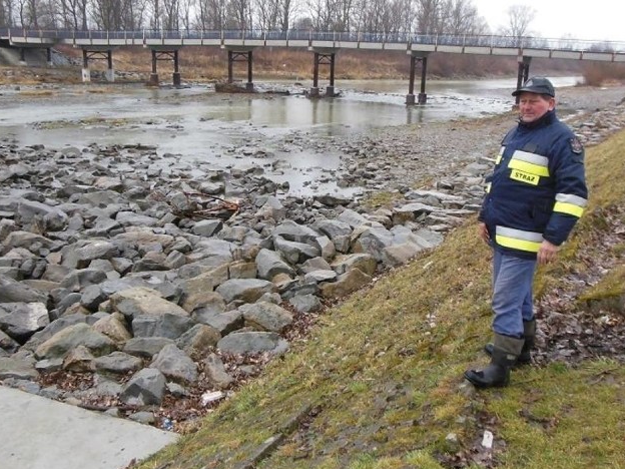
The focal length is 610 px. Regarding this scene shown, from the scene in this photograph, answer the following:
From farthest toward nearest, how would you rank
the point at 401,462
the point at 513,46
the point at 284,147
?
1. the point at 513,46
2. the point at 284,147
3. the point at 401,462

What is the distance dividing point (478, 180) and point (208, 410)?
12.9 meters

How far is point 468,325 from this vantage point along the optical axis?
535 centimetres

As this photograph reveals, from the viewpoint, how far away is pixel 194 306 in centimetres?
837

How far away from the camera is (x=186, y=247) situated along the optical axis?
11117 millimetres

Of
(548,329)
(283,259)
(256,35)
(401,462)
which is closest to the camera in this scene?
(401,462)

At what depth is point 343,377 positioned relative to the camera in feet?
17.1

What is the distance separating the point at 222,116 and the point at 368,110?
1170cm

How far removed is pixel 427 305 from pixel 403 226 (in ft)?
18.3

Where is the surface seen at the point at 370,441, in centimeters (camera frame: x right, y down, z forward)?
(36, 127, 377)

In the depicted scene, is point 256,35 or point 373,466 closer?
point 373,466

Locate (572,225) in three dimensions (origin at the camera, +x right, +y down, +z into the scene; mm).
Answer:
(1594, -52, 3704)

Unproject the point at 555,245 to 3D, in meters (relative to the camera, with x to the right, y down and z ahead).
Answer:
(1.47, 0.06, 3.67)

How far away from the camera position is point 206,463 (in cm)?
421

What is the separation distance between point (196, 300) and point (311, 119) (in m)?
30.6

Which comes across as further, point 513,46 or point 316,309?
point 513,46

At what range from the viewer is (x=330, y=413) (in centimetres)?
446

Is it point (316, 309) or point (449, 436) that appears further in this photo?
point (316, 309)

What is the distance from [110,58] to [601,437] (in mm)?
70854

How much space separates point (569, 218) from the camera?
3.64 m

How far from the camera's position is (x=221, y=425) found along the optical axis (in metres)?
5.03

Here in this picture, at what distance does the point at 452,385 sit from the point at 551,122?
1.85 meters

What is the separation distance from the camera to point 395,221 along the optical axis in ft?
41.9
